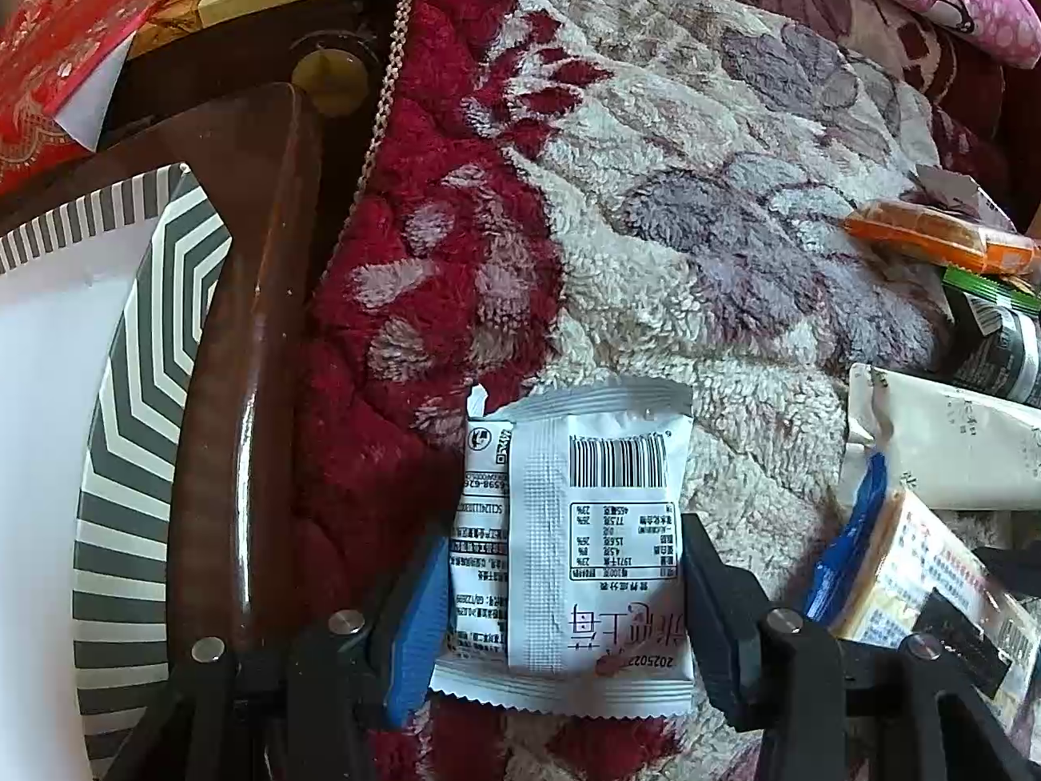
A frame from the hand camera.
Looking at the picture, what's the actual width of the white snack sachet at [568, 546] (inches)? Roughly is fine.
2in
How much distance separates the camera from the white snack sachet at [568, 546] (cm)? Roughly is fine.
10cm
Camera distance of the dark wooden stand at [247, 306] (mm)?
131mm
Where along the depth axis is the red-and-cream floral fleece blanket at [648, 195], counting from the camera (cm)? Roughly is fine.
17cm
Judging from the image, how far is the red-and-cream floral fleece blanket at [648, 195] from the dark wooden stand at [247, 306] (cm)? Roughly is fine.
14cm
